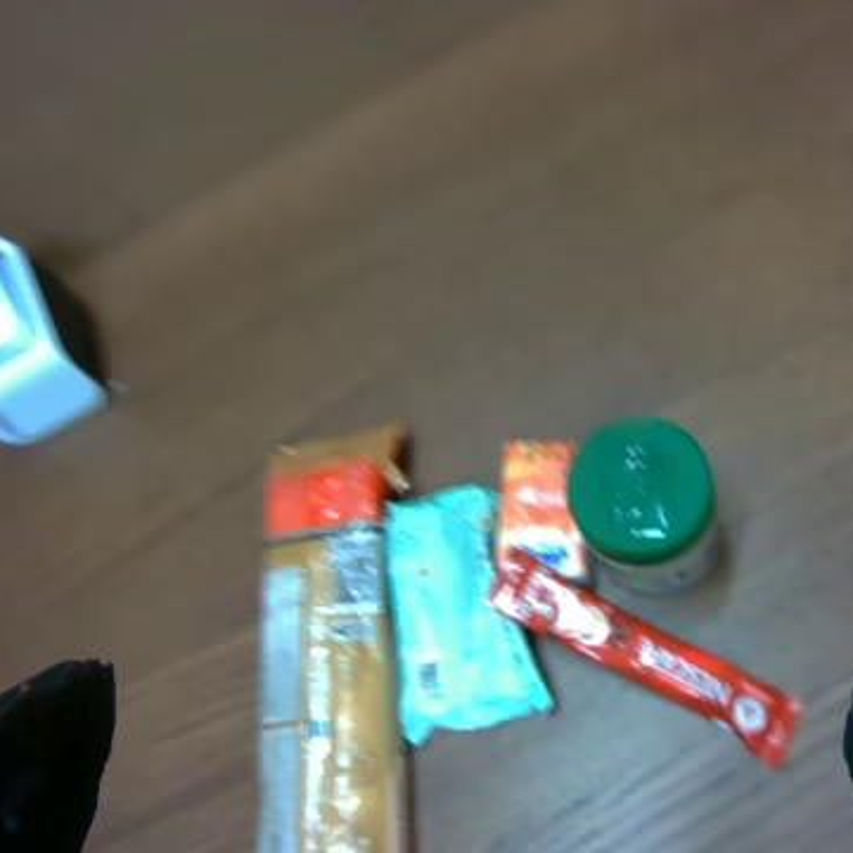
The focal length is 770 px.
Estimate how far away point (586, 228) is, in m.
0.51
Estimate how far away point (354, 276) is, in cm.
55.5
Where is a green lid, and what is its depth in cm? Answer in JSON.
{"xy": [640, 475], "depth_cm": 34.3}
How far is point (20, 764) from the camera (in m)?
0.08
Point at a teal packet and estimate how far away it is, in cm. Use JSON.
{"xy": [472, 683], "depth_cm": 39.3}
